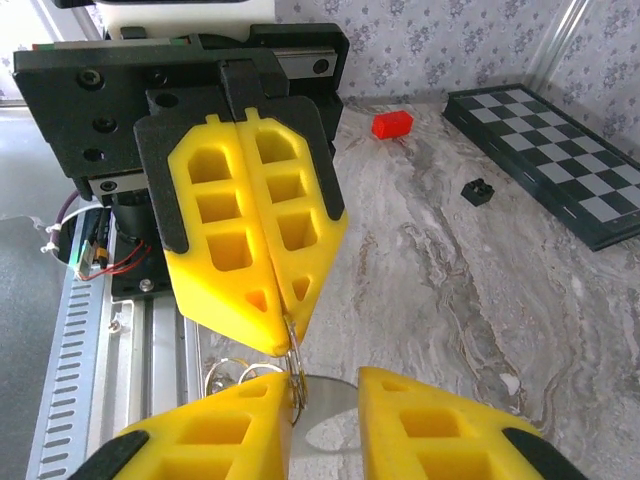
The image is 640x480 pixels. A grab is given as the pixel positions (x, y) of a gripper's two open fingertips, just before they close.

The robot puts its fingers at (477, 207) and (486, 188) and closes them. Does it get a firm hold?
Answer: Yes

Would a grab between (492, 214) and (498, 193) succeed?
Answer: No

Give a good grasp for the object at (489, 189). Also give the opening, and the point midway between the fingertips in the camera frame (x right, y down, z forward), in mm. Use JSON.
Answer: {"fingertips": [[457, 180], [496, 210]], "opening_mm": 72, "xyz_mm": [225, -66, 565]}

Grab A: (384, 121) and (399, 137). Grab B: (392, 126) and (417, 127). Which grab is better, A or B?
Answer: A

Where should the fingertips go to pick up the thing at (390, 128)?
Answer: [[369, 124], [385, 139]]

